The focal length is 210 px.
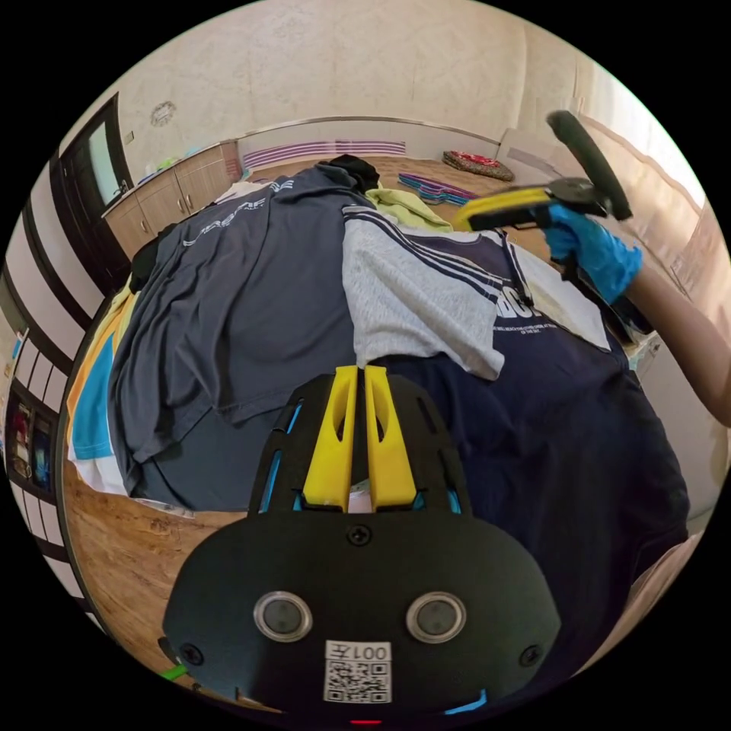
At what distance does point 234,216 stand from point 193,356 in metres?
0.32

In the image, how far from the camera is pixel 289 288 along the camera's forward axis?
0.20 meters

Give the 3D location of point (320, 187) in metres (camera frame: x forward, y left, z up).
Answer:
(0.279, 0.083, 0.308)

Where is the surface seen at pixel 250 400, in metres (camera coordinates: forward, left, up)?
(0.161, 0.099, -0.025)

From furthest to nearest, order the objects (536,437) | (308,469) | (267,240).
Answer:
(267,240) → (536,437) → (308,469)

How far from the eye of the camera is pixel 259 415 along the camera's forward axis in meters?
0.16

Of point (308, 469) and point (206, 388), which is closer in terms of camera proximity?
point (308, 469)

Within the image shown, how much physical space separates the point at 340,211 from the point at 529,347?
0.32m

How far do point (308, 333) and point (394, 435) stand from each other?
0.452 feet

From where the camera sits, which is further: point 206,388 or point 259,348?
point 259,348

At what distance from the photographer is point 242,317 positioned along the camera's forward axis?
0.17m

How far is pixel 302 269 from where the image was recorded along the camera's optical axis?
21.5 cm

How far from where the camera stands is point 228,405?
0.15 meters

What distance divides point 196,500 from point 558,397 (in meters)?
0.40

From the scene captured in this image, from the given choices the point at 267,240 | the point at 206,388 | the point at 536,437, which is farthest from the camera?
the point at 267,240

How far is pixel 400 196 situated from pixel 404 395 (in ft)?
1.45

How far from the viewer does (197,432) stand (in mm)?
159

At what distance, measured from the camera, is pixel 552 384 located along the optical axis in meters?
0.19

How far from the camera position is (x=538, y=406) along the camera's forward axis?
0.579 feet

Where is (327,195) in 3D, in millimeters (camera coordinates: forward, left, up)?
(285, 71, 293)

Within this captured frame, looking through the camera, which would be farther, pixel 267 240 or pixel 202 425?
pixel 267 240

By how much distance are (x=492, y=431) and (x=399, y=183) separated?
84.9cm

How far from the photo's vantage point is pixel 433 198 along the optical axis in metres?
0.47
